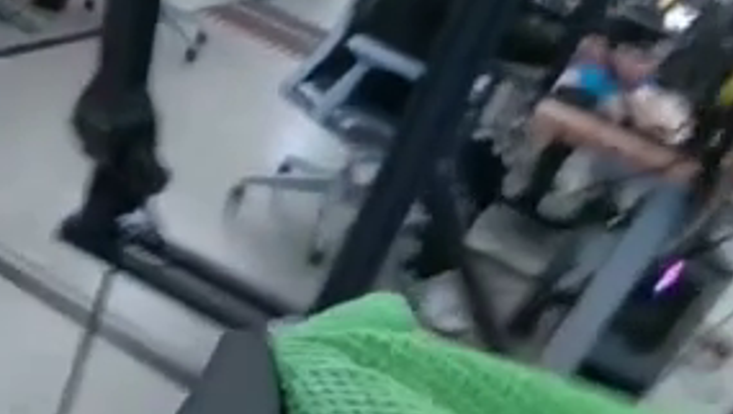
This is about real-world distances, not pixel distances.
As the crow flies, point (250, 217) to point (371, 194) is 2.22 meters.
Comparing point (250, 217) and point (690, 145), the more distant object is point (250, 217).
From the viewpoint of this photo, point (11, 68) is 3.14 meters away.
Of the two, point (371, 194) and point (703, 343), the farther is point (703, 343).
